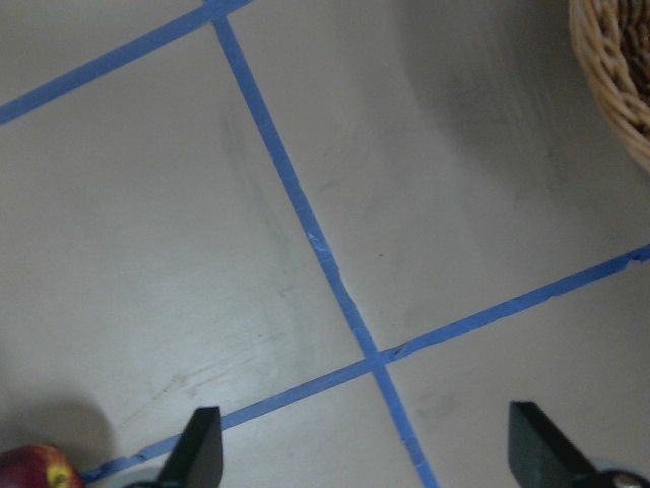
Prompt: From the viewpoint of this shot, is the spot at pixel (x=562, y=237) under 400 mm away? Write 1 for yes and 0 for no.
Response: 1

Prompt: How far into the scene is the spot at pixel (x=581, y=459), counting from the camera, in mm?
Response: It's about 111 mm away.

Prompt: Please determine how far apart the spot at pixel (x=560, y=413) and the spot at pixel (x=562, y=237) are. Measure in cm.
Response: Best guess: 12.2 cm.

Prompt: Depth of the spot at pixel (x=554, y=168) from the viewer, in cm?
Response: 28.6 cm.

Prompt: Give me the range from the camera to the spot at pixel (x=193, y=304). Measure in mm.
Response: It's about 307 mm away.

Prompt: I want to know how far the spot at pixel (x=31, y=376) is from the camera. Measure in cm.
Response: Estimated at 31.9 cm.

